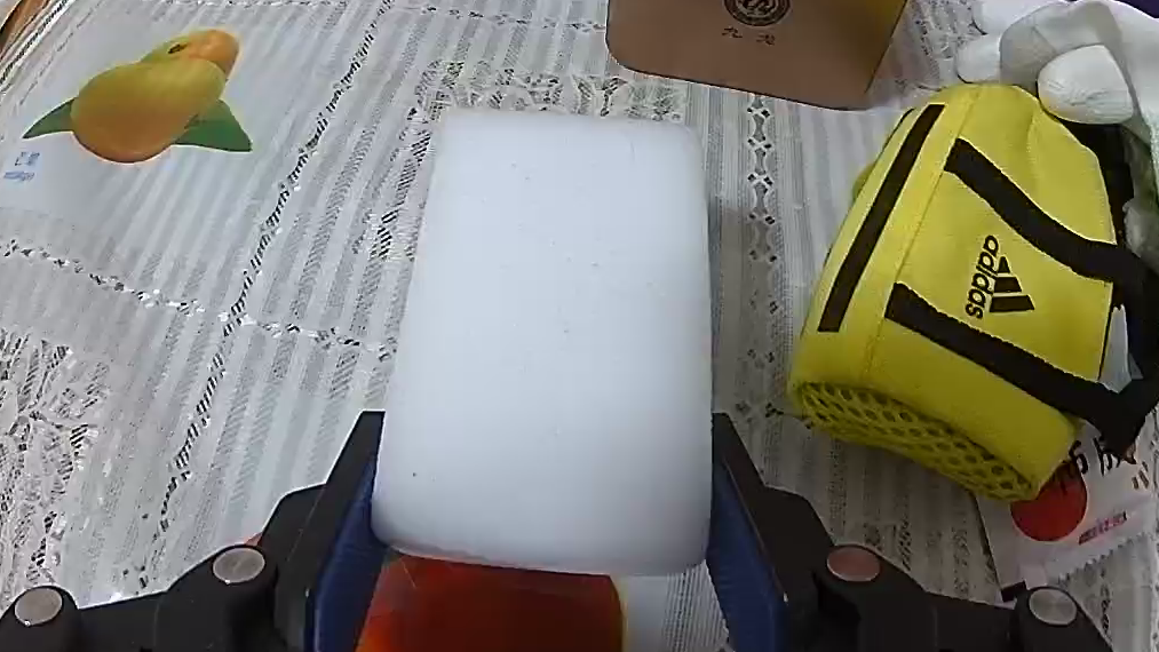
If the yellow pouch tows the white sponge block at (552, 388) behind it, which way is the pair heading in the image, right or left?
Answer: right
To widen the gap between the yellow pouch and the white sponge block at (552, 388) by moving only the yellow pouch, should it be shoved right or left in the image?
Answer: right
